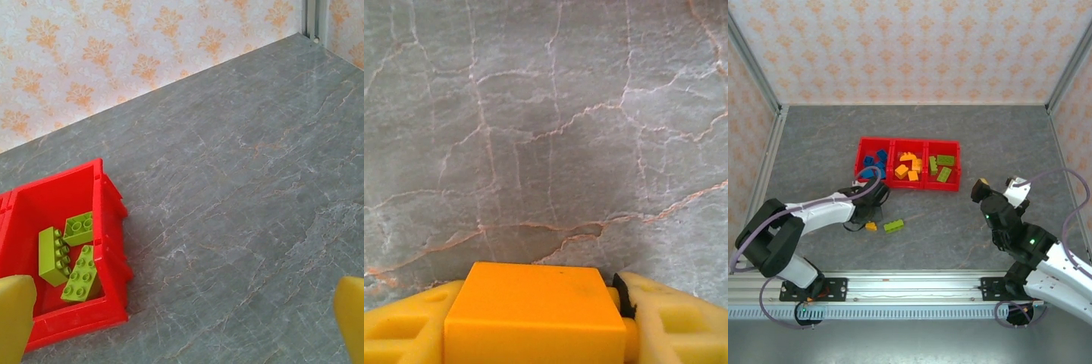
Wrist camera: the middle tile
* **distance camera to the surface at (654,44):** 3 in
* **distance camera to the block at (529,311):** 3 in
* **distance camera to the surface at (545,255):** 4 in
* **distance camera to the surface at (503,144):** 3 in
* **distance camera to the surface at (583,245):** 4 in
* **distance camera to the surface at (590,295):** 3 in
